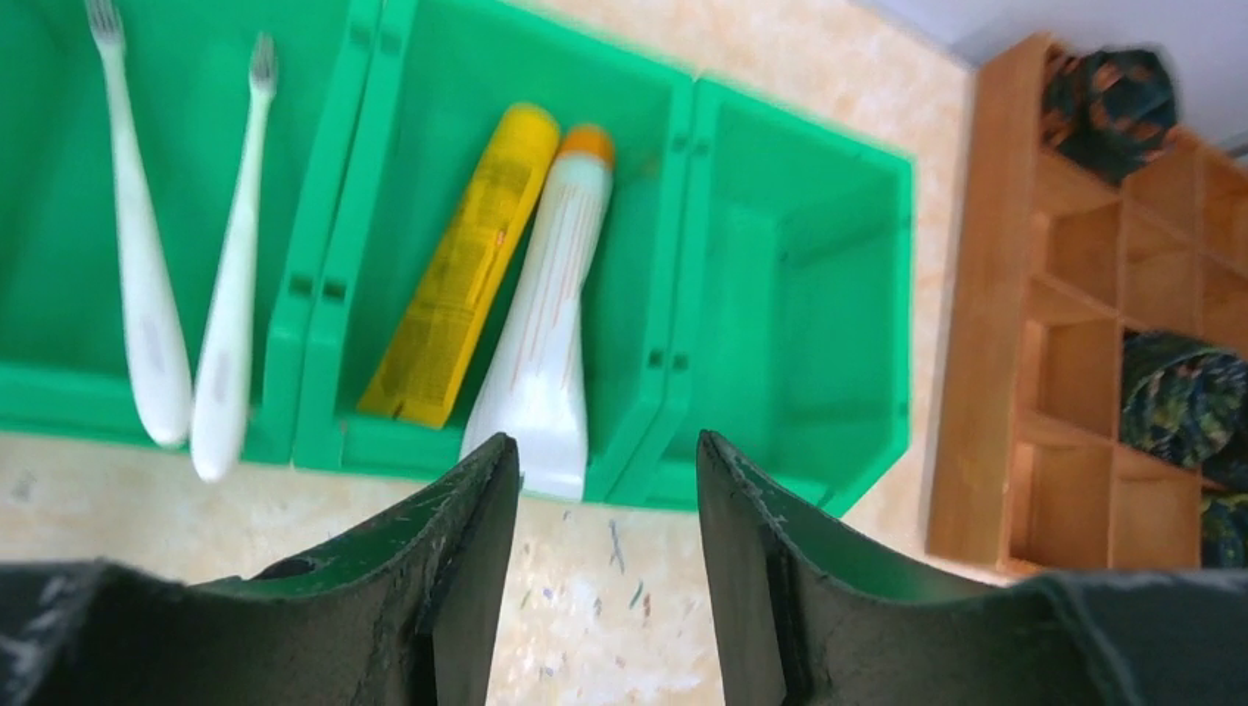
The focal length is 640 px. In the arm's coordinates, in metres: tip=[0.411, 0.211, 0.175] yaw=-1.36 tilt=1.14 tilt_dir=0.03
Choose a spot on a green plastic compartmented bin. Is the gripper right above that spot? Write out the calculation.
Green plastic compartmented bin: pixel (746, 315)
Where the gripper would land: (490, 476)
Error right in the image ≈ 0.131 m
Error up in the image ≈ 0.088 m
Image right, in the arm's axes = (cos(yaw), sin(yaw)) = (cos(-1.36), sin(-1.36)) = (0.209, -0.978)
Image up, in the arm's axes = (-sin(yaw), cos(yaw)) = (0.978, 0.209)
Move = error right · image right + error up · image up = 0.131 · (0.209, -0.978) + 0.088 · (0.978, 0.209) = (0.113, -0.110) m
Target = tip + move = (0.411, 0.211) + (0.113, -0.110) = (0.524, 0.101) m
Length of the move = √(0.113² + (-0.110)²) = 0.158 m
Lined up (within 0.02 m)? 0.158 ≥ 0.02, so no
